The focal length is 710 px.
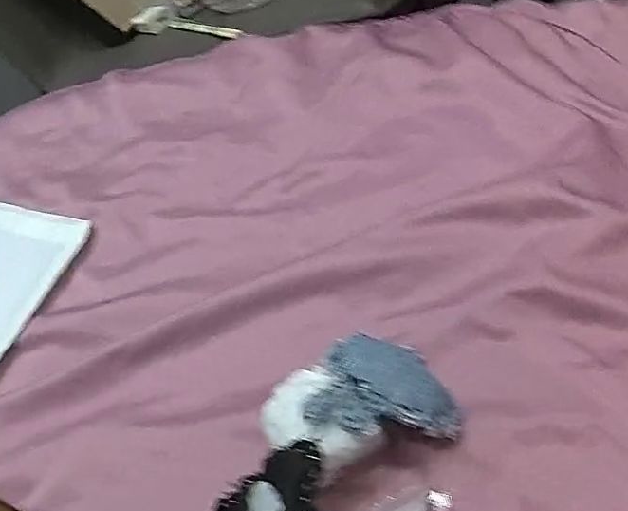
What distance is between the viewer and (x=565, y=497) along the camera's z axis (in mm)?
261

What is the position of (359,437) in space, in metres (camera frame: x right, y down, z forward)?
(0.019, 0.071, 0.276)

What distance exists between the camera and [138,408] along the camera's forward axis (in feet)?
1.207

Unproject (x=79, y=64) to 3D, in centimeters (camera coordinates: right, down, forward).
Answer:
(-27.4, -24.1, 81.2)

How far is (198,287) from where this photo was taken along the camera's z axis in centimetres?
41.9

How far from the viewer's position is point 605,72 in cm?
40.8

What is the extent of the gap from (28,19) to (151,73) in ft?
0.941

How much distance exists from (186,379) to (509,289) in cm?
17.4

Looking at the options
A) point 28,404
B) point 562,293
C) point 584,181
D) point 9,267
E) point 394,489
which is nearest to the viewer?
point 394,489

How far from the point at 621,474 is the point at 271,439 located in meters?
0.151

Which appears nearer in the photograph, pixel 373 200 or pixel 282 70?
pixel 373 200

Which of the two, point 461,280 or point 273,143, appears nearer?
point 461,280

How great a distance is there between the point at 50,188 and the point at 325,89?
0.813 feet

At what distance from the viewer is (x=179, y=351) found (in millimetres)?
385

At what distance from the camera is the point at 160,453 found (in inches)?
13.41

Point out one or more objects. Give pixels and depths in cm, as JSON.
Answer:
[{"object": "pink bed", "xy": [569, 246], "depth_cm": 33.2}, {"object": "fuzzy white-and-denim soft toy", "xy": [333, 432], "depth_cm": 27.8}]

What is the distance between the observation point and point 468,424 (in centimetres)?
29.7

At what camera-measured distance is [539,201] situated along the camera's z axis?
34.8cm
